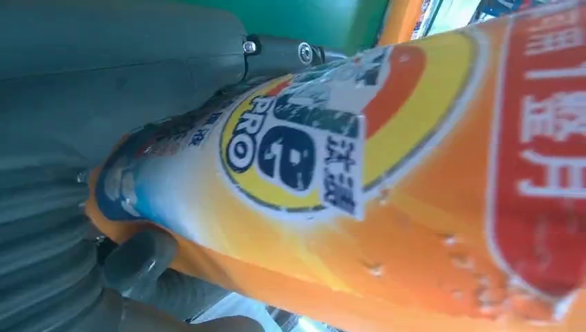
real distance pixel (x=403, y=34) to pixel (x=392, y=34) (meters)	0.02
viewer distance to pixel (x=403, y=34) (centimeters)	49
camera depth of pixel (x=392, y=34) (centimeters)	50
